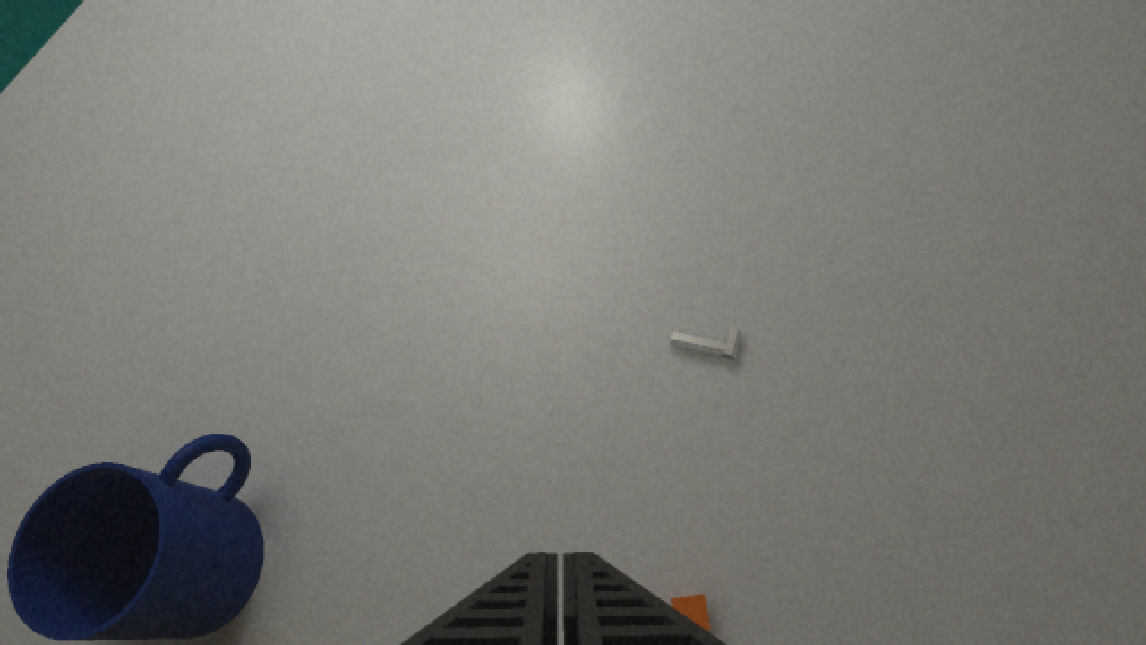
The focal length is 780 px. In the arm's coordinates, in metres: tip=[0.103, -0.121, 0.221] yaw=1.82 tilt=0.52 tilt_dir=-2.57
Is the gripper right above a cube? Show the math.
Cube: at (693, 610)
Going straight down, the gripper lands at: (658, 609)
Error right in the image ~ 0.019 m
Error up in the image ~ -0.001 m
Image right, in the arm's axes = (cos(yaw), sin(yaw)) = (cos(1.82), sin(1.82)) = (-0.247, 0.969)
Image up, in the arm's axes = (-sin(yaw), cos(yaw)) = (-0.969, -0.247)
Move = error right * image right + error up * image up = 0.019 * (-0.247, 0.969) + (-0.001) * (-0.969, -0.247) = (-0.004, 0.019) m
Target = tip + move = (0.103, -0.121) + (-0.004, 0.019) = (0.099, -0.102) m
Length of the move = sqrt((-0.004)**2 + 0.019**2) = 0.019 m
Lined up (within 0.02 m)? 0.019 < 0.02, so yes
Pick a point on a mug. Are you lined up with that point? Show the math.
Mug: at (115, 547)
Going straight down, the gripper lands at: (658, 609)
Error right in the image ~ -0.331 m
Error up in the image ~ 0.041 m
Image right, in the arm's axes = (cos(yaw), sin(yaw)) = (cos(1.82), sin(1.82)) = (-0.247, 0.969)
Image up, in the arm's axes = (-sin(yaw), cos(yaw)) = (-0.969, -0.247)
Move = error right * image right + error up * image up = -0.331 * (-0.247, 0.969) + 0.041 * (-0.969, -0.247) = (0.042, -0.331) m
Target = tip + move = (0.103, -0.121) + (0.042, -0.331) = (0.145, -0.452) m
Length of the move = sqrt(0.042**2 + (-0.331)**2) = 0.334 m
Lined up (within 0.02 m)? 0.334 >= 0.02, so no
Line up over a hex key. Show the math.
Hex key: at (709, 344)
Going straight down, the gripper lands at: (658, 609)
Error right in the image ~ 0.040 m
Error up in the image ~ 0.153 m
Image right, in the arm's axes = (cos(yaw), sin(yaw)) = (cos(1.82), sin(1.82)) = (-0.247, 0.969)
Image up, in the arm's axes = (-sin(yaw), cos(yaw)) = (-0.969, -0.247)
Move = error right * image right + error up * image up = 0.040 * (-0.247, 0.969) + 0.153 * (-0.969, -0.247) = (-0.158, 0.001) m
Target = tip + move = (0.103, -0.121) + (-0.158, 0.001) = (-0.055, -0.120) m
Length of the move = sqrt((-0.158)**2 + 0.001**2) = 0.158 m
Lined up before moving (within 0.02 m)? 0.158 >= 0.02, so no
